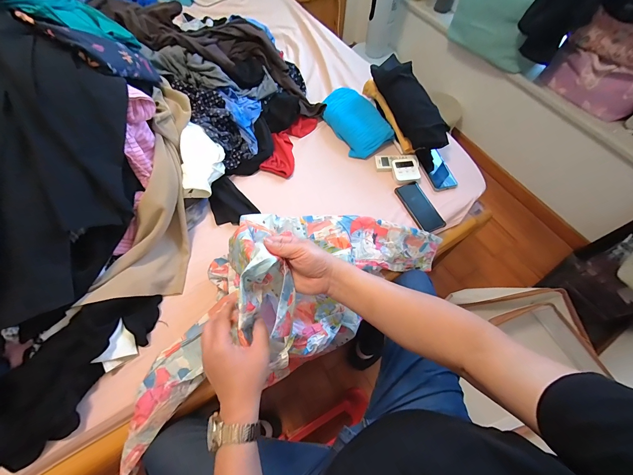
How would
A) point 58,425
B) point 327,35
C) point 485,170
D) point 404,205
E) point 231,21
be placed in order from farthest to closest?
1. point 485,170
2. point 327,35
3. point 231,21
4. point 404,205
5. point 58,425

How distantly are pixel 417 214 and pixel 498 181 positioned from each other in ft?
3.321

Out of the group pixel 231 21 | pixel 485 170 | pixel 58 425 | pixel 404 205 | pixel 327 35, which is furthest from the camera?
pixel 485 170

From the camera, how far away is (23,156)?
0.462 m

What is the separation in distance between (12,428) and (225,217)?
56.3 cm

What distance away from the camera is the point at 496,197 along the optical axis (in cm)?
147.0

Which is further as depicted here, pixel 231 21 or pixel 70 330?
pixel 231 21

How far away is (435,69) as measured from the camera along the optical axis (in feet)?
5.174

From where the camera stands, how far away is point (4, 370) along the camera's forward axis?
0.526 meters

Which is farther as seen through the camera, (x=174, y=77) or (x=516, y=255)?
(x=516, y=255)

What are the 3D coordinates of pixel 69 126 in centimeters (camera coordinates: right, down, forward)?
(-43.8, -19.6, 50.0)

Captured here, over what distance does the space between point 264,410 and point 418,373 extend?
61.5 centimetres

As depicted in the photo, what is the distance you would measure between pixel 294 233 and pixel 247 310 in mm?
290

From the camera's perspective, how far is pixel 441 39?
4.859 feet

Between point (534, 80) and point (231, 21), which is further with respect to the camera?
point (534, 80)

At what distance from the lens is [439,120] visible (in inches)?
31.90

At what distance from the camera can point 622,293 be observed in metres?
0.972

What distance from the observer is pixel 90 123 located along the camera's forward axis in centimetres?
52.7

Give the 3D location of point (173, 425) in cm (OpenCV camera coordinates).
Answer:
(-28.8, 37.8, 56.6)

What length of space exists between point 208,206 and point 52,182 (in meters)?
0.336

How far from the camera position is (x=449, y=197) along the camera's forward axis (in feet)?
2.684

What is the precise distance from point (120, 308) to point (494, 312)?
120.8 centimetres

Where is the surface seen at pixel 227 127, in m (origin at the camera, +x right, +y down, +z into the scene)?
(-0.267, -0.331, 0.848)
